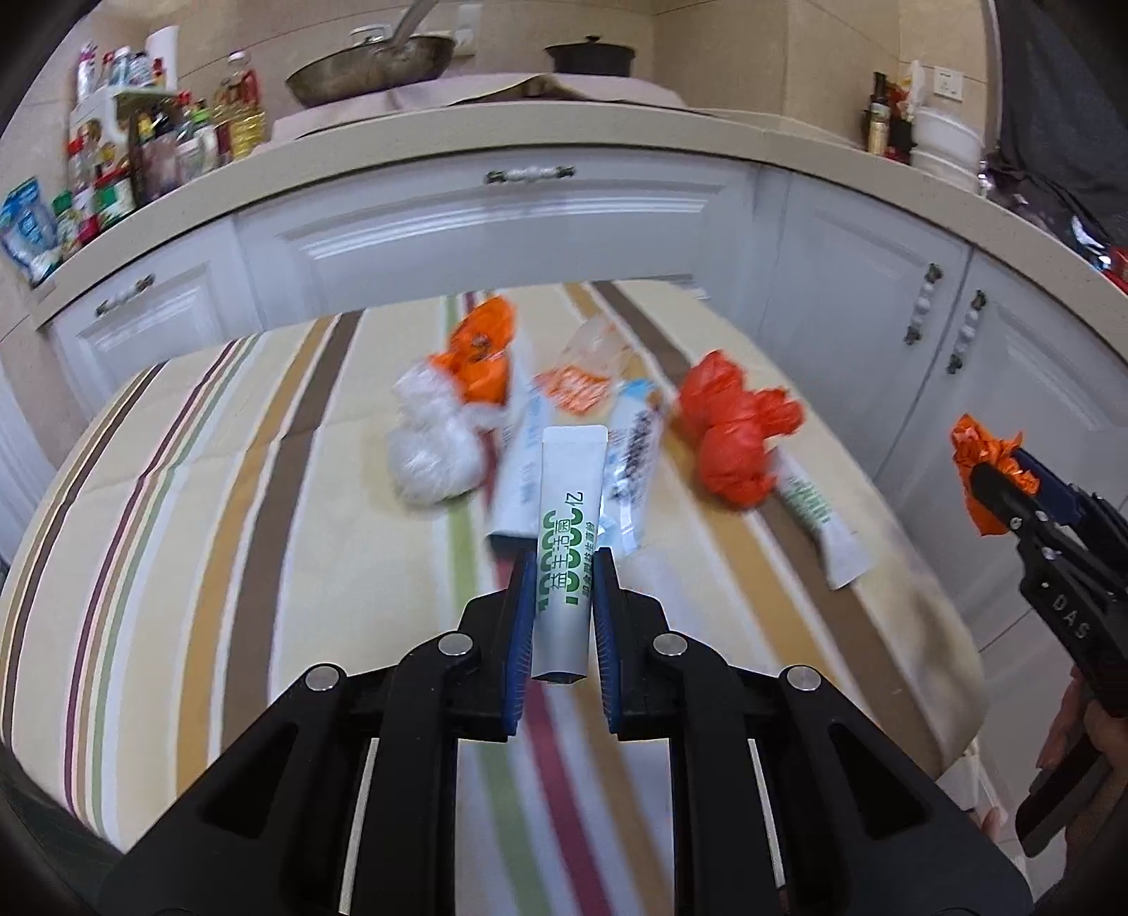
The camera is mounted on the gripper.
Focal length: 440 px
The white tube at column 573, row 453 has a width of 1.6 cm.
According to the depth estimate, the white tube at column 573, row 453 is 14.3 cm from the camera.
